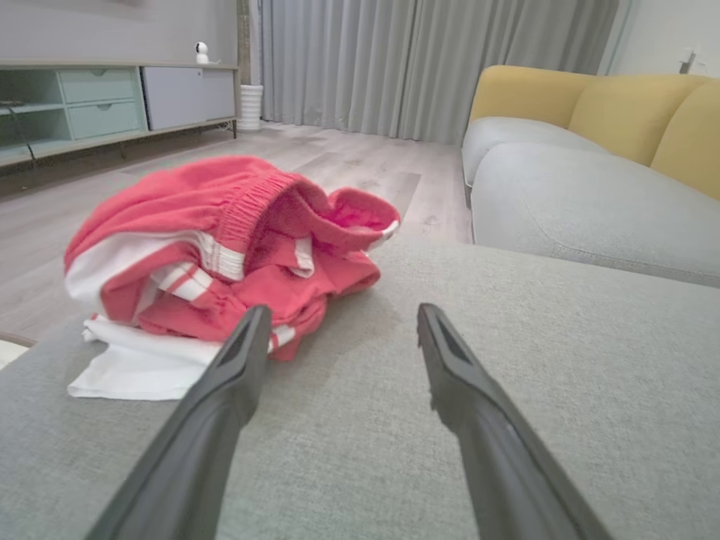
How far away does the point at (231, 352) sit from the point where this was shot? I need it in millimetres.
84 millimetres
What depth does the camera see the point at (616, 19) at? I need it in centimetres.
292 centimetres
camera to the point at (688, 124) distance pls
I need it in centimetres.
127 centimetres
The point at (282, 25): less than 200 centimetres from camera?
no
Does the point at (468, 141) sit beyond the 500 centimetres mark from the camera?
no
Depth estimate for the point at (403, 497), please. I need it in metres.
0.17 metres
